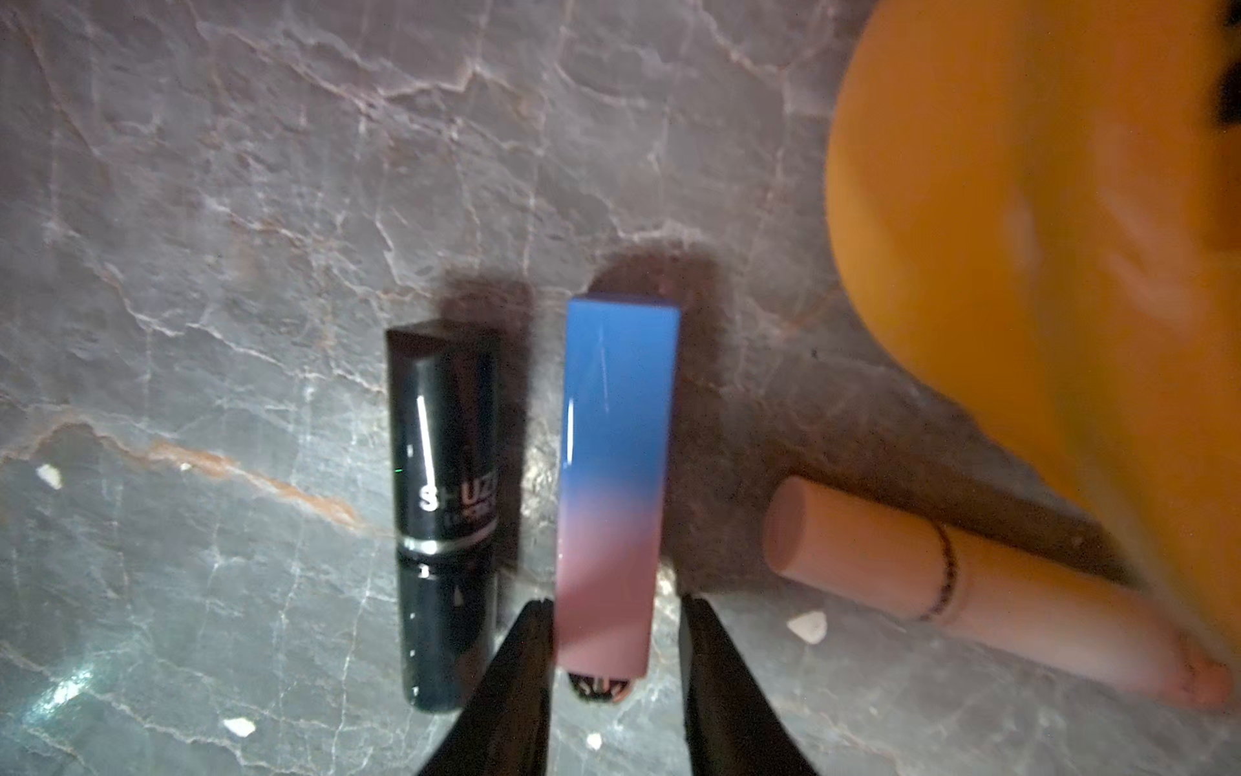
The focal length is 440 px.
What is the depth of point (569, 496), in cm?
7.9
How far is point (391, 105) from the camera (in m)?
0.085
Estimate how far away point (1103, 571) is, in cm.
9.5
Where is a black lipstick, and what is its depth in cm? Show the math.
Location: (433, 612)
Edge pixels: (395, 518), (497, 513)
Apparent span = sqrt((497 - 395)**2 + (518 - 513)**2) = 102 px
Actual span ~ 1.9 cm
Depth = focal length * actual span / apparent span = 440 * 1.9 / 102 = 8.2 cm
